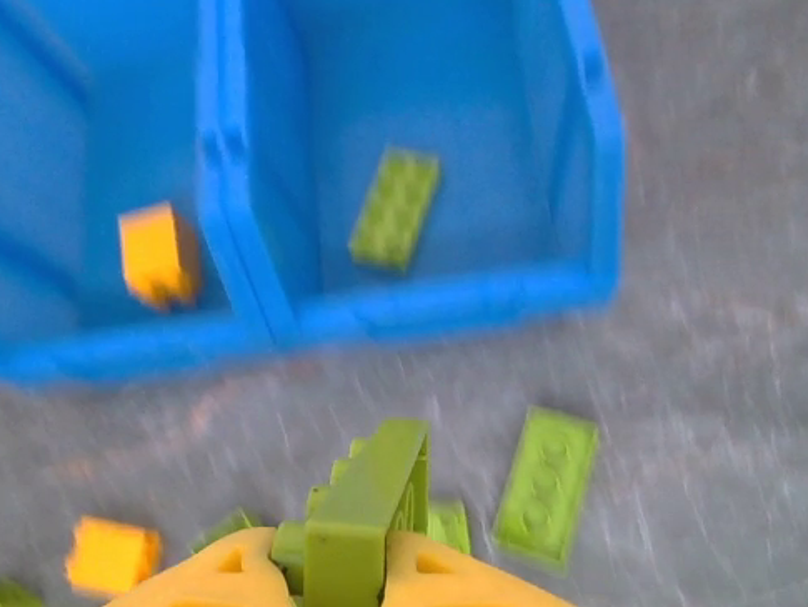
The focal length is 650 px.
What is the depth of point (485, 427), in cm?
31.9
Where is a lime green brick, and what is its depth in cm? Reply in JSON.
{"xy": [535, 522], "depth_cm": 29.2}
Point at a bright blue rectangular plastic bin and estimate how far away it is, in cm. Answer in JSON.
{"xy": [447, 42], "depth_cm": 38.8}
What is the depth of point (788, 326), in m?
0.303
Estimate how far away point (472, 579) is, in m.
0.076
